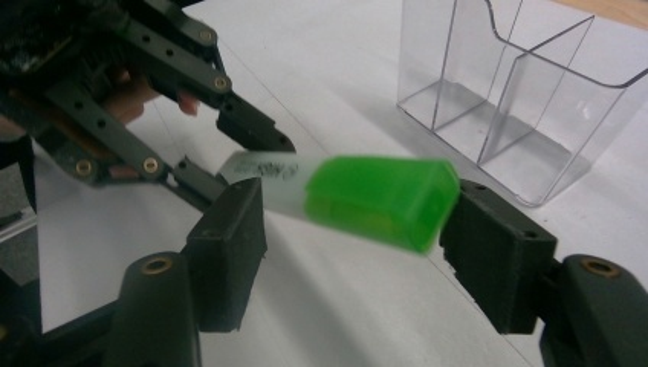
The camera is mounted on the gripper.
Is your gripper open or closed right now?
My gripper is open, with a wide gap between its two black jaws.
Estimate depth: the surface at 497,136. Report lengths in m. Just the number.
0.192
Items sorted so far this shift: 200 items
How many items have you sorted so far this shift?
200 items.
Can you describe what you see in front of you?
I see a white work surface with a clear plastic divided container standing on it at the upper right. Another black robotic gripper reaches in from the upper left, by an object with a bright green end and a pale, translucent end. My own black jaws are in the foreground, and part of a person's hand shows behind the other gripper.
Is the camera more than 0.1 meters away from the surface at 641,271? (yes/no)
Yes.
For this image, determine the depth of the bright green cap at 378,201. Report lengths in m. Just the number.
0.092
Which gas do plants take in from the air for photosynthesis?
Carbon dioxide.
